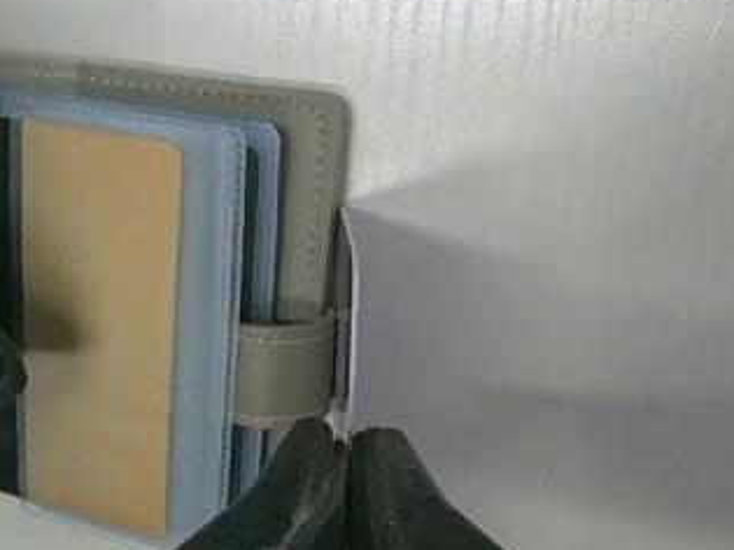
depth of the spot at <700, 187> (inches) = 6.4
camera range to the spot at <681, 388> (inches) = 6.7
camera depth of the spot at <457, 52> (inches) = 6.7
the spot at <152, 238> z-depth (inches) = 7.1
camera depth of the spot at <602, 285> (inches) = 6.7
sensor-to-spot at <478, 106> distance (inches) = 6.7
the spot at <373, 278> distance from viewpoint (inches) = 7.2
